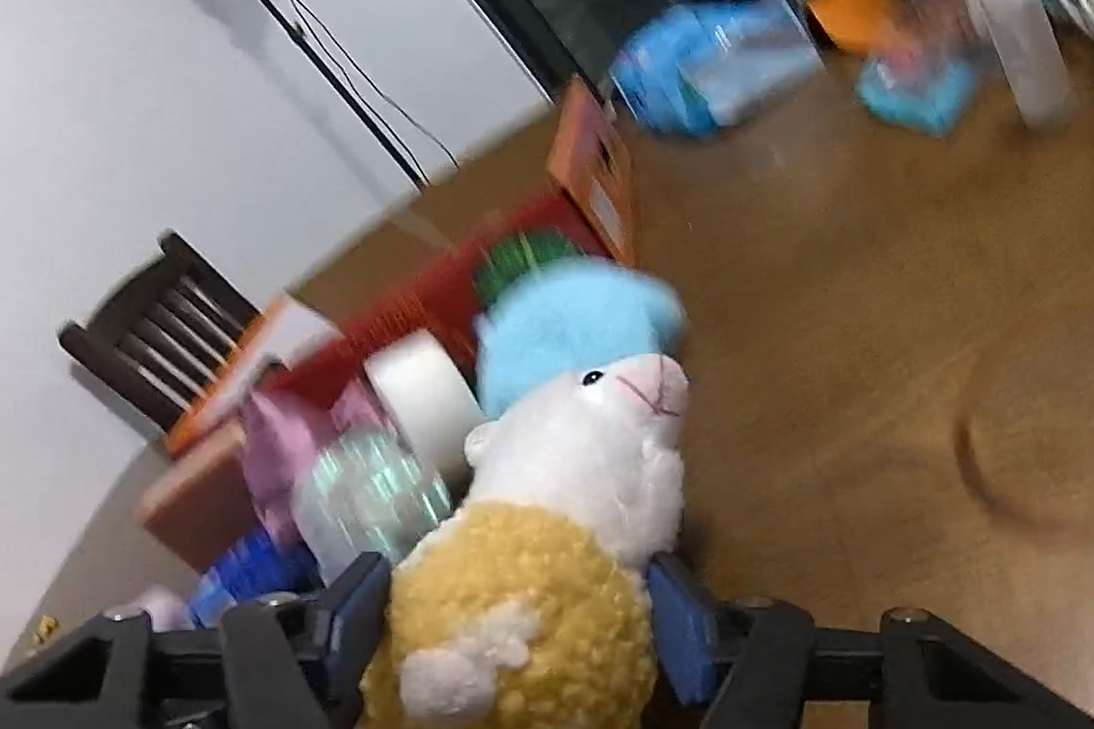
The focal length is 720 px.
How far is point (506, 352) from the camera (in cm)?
29.3
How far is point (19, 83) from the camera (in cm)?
107.2
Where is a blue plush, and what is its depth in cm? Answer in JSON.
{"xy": [587, 312], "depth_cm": 28.1}
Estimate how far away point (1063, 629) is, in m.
0.11
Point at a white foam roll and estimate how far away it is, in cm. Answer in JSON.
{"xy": [416, 381], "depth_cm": 28.6}
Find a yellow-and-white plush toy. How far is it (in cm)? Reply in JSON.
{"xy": [517, 650], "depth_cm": 12.8}
